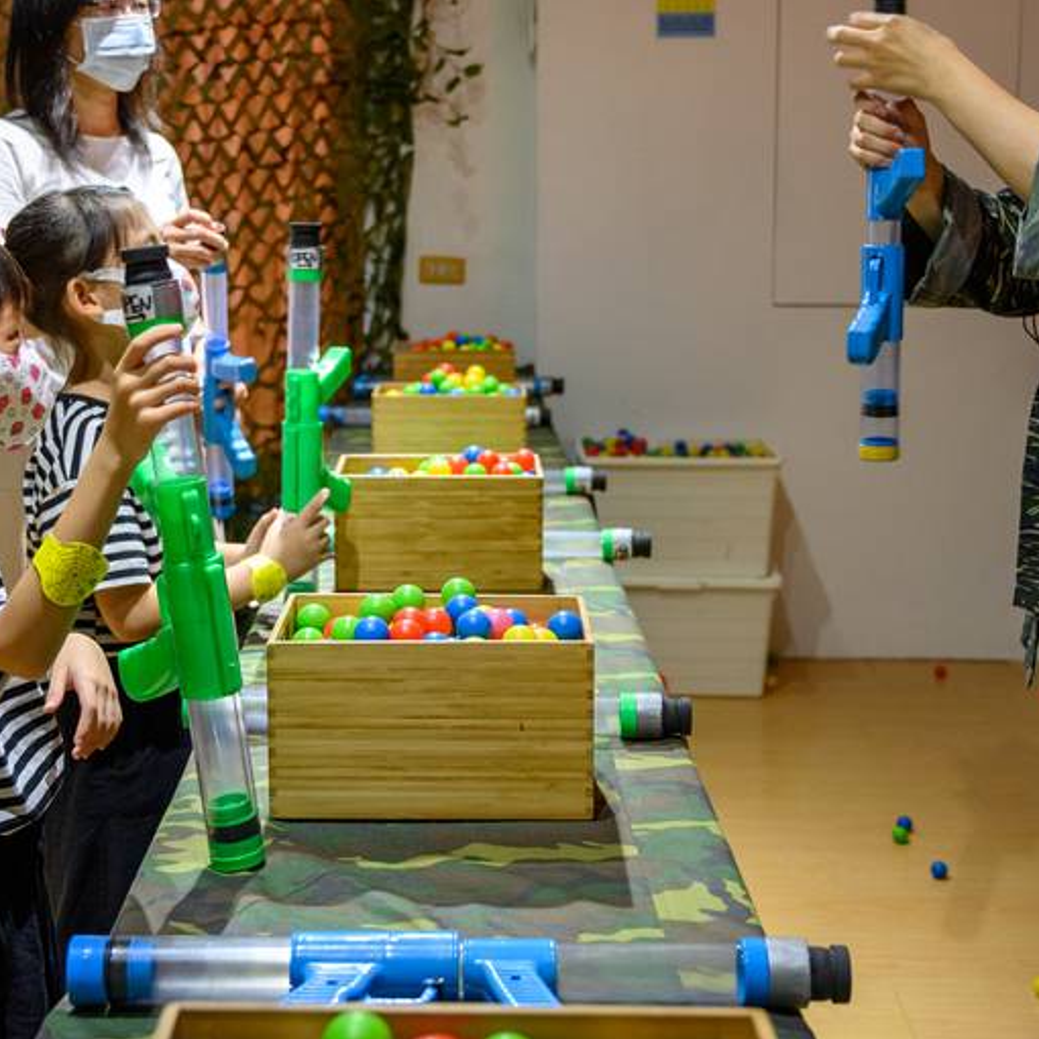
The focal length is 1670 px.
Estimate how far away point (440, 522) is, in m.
2.16
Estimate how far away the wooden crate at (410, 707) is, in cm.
151.5
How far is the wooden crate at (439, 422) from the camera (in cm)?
310.7
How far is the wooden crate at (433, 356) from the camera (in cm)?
416.0
